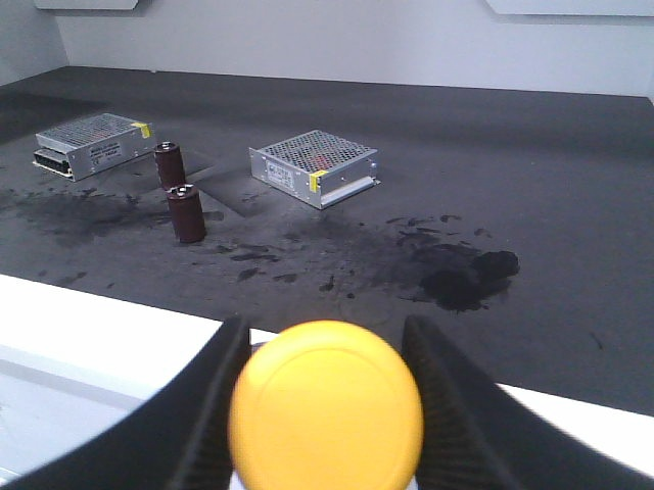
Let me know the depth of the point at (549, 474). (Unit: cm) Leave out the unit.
6
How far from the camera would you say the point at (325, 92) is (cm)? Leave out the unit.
95
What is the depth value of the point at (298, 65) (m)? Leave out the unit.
1.04
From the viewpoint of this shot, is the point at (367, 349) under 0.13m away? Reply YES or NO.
YES
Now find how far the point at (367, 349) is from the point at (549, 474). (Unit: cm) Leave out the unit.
4
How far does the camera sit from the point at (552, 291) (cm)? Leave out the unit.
42
